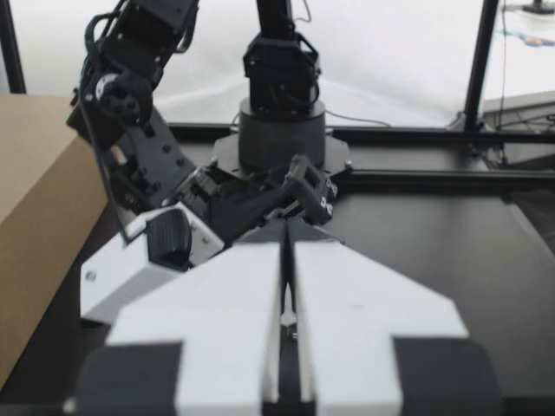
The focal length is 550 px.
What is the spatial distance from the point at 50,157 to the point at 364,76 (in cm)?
59.5

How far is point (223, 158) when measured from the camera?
2.550 feet

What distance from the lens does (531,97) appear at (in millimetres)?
1108

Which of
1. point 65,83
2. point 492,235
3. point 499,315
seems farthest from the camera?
point 65,83

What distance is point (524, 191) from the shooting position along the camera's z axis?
29.95 inches

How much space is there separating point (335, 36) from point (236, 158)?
32.4 centimetres

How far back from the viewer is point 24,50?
857 mm

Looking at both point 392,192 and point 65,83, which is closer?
point 392,192

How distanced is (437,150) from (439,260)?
1.002 ft

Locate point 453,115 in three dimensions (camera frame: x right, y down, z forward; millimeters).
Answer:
(275, -155, 956)

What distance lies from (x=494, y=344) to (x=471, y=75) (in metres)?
0.510

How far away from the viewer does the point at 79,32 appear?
0.866 m

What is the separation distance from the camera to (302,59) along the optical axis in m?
0.634

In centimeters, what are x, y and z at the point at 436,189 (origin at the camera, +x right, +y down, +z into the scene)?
(19.5, -2.2, 75.9)

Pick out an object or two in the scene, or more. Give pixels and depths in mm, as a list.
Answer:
- box (35, 209): 493 mm

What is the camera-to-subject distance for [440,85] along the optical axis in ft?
3.093

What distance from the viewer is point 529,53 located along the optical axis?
1.360 m

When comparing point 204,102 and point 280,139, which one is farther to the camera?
point 204,102
